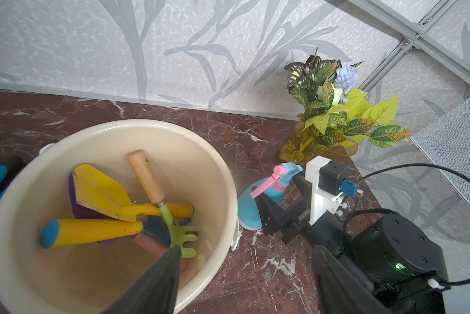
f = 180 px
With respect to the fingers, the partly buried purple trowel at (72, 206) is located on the left.
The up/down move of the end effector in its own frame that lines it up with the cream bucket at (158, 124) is 0.5 inches up.
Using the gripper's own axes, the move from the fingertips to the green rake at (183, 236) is 4.4 inches left, 6.8 inches down and 6.2 inches forward.
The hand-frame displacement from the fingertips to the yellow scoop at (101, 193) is 7.2 inches left, 2.0 inches down and 4.6 inches forward.
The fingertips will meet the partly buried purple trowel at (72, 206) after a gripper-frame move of 7.6 inches left, 1.9 inches down and 3.5 inches forward.
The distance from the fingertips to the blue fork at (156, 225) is 9.8 inches.
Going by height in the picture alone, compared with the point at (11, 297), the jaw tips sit higher.
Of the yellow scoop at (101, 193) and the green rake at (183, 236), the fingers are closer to the yellow scoop.
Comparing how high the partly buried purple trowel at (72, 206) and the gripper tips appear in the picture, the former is higher.
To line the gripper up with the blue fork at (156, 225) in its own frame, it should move 5.7 inches left and 5.4 inches down.
